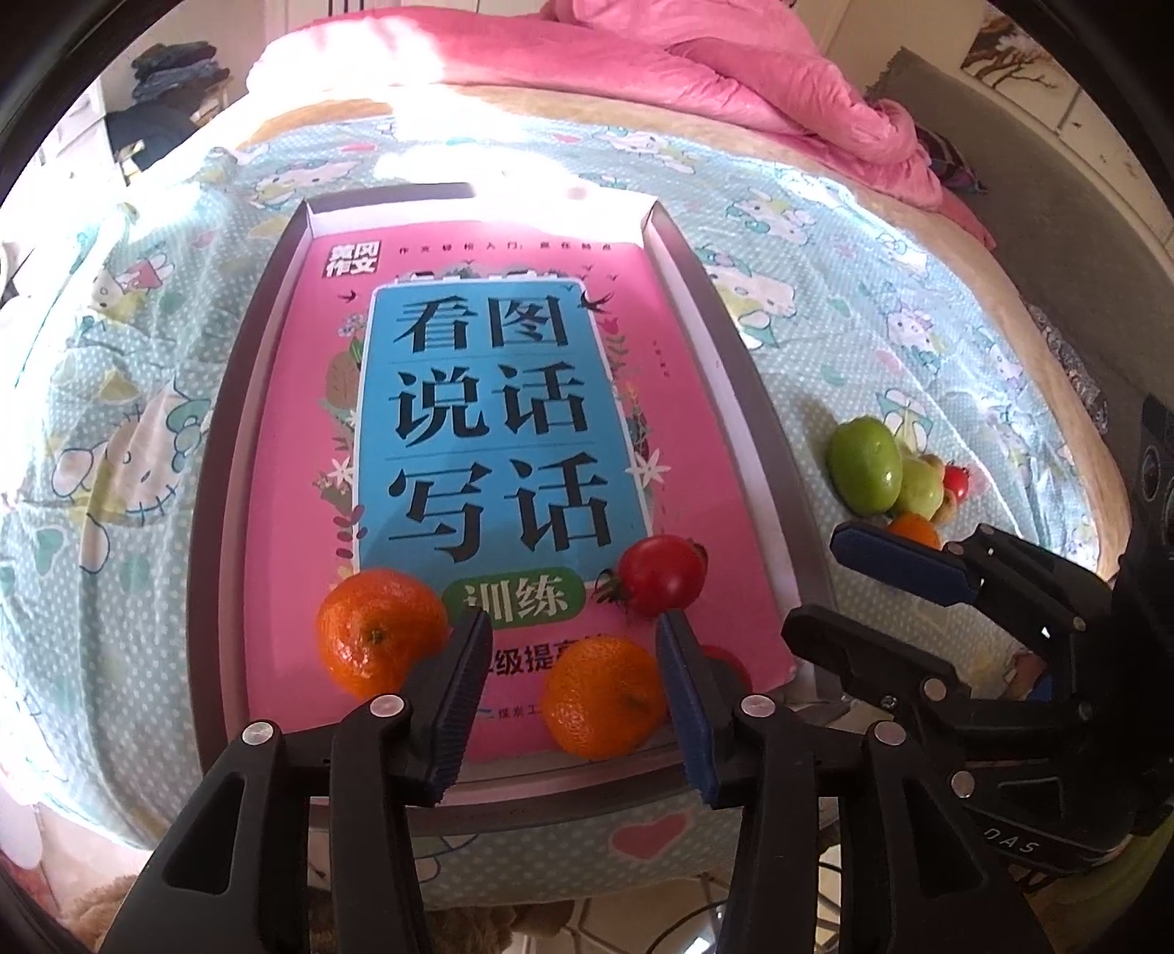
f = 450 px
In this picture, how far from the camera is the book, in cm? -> 17.3 centimeters.
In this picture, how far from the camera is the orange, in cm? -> 11.4 centimeters.
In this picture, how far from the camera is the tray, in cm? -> 12.7 centimeters.
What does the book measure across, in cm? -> Something like 11.3 centimeters.
